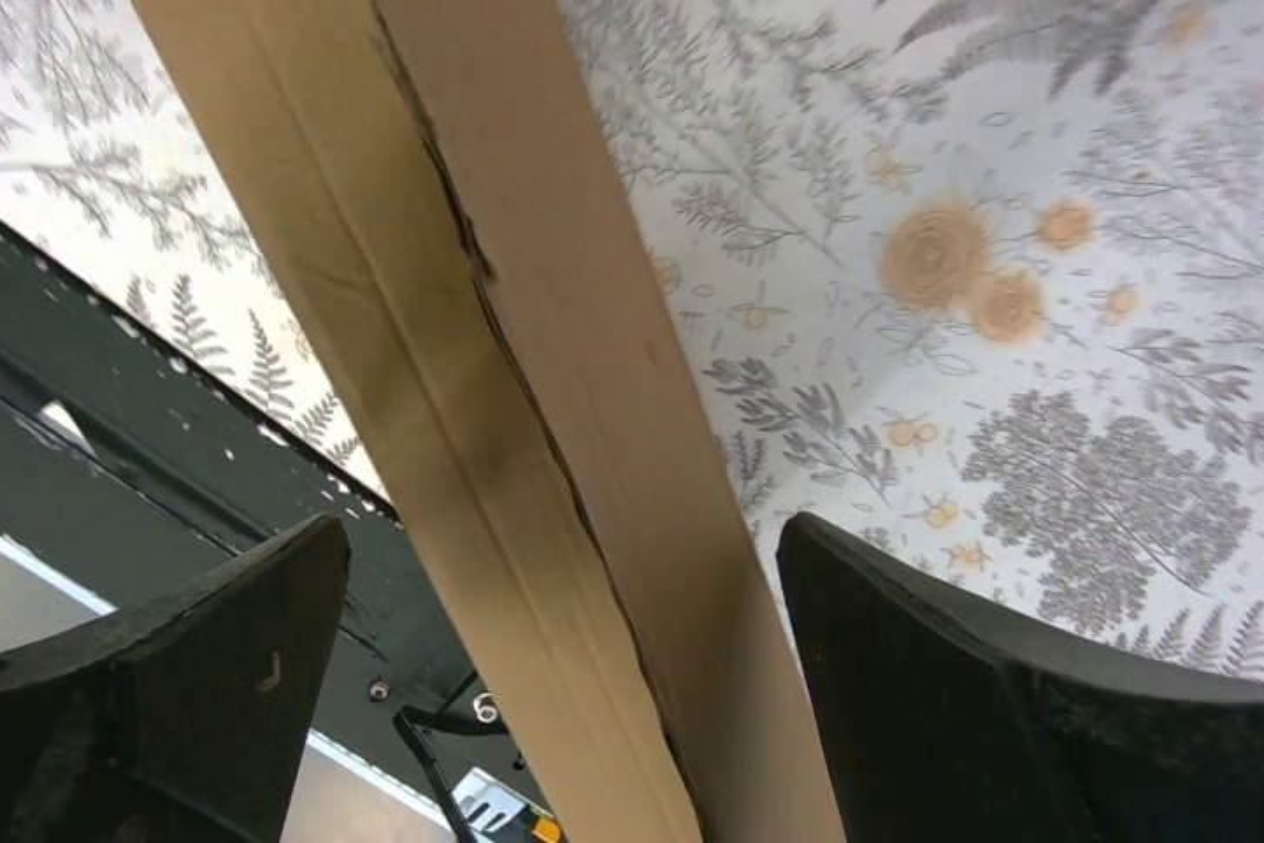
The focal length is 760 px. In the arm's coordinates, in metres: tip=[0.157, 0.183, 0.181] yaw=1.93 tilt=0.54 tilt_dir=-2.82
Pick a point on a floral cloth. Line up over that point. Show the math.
Floral cloth: at (969, 188)
Spot straight below the gripper: (556, 333)
Gap right in the picture: about 0.170 m
Gap up in the picture: about 0.057 m
Picture right, in the arm's axes = (cos(yaw), sin(yaw)) = (cos(1.93), sin(1.93)) = (-0.352, 0.936)
Picture up, in the arm's axes = (-sin(yaw), cos(yaw)) = (-0.936, -0.352)
Move = gap right * picture right + gap up * picture up = 0.170 * (-0.352, 0.936) + 0.057 * (-0.936, -0.352) = (-0.113, 0.139) m
Target = tip + move = (0.157, 0.183) + (-0.113, 0.139) = (0.044, 0.322) m
Distance to move = sqrt((-0.113)^2 + 0.139^2) = 0.179 m
Lined up before moving (within 0.02 m)? 0.179 >= 0.02, so no
